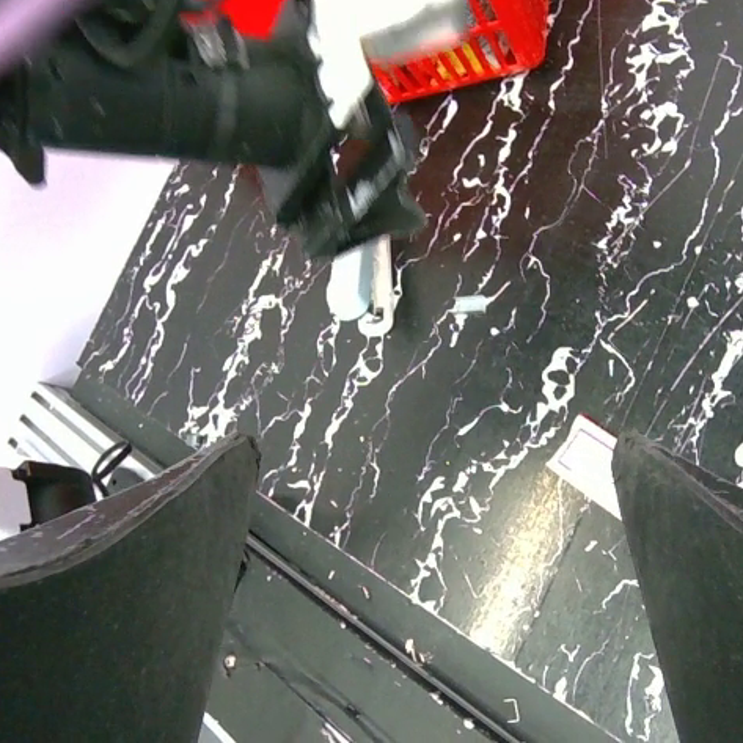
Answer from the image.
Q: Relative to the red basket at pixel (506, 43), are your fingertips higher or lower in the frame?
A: lower
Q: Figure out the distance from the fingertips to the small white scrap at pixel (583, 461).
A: 254 millimeters
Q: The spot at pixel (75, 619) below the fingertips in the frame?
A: yes
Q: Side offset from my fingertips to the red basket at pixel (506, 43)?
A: right by 50 millimeters
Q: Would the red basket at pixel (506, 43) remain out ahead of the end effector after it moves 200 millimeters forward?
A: yes
